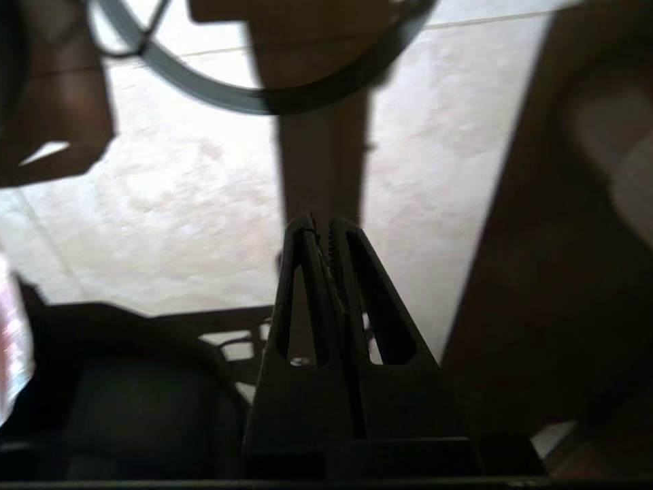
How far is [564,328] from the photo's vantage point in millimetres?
724

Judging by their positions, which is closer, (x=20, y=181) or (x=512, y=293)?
(x=20, y=181)

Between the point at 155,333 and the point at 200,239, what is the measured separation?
18.5 cm

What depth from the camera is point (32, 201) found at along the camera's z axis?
0.404m

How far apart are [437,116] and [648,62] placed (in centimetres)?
16.1

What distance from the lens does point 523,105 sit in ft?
1.391

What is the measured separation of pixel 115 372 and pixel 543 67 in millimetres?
556

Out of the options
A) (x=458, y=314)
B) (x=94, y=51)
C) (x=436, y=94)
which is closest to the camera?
(x=94, y=51)

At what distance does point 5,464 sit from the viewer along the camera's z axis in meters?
0.355

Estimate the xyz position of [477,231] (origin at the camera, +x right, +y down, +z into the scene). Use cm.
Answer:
(17.6, -1.6, 53.6)

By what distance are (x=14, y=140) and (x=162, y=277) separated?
0.208m

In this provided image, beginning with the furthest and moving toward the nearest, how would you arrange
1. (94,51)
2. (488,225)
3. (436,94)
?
(488,225) > (436,94) > (94,51)

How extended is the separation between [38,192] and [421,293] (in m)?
0.467

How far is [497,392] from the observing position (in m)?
0.861

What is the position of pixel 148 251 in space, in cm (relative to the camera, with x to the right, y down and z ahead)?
(-19.7, 0.8, 47.4)

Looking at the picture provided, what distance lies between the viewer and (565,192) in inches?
20.19

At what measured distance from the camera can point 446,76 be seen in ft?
1.278

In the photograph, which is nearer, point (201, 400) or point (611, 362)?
point (201, 400)

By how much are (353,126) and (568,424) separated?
0.927 m

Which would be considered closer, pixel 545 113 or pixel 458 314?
pixel 545 113

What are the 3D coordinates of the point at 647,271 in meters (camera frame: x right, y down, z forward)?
(0.446, 0.038, 0.647)

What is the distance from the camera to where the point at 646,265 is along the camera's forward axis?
2.077ft

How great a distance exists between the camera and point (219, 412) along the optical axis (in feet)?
1.885
